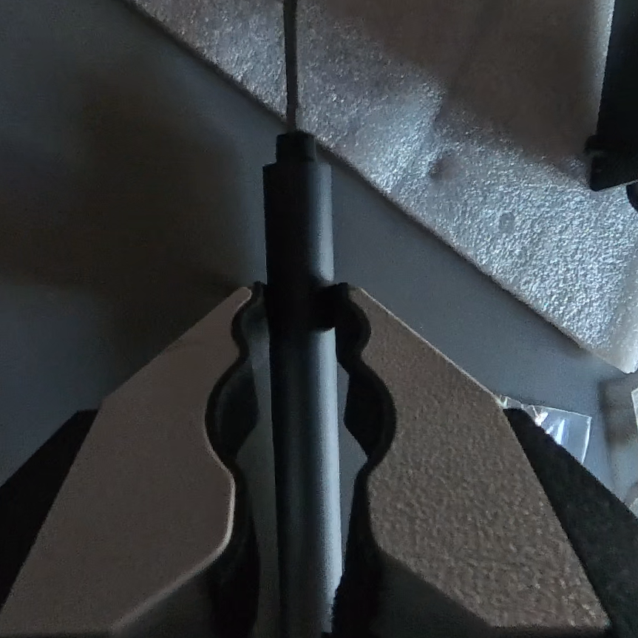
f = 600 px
Pixel (284, 497) has a depth from the camera of 0.14 metres.
From the viewpoint of this photo, pixel (577, 30) is 0.19 metres away.
Comparing how far pixel (119, 20) and pixel (553, 200) are from the camera, the farther is pixel (553, 200).
From the camera's viewpoint, the closer of pixel (81, 504) and pixel (262, 185) is pixel (81, 504).
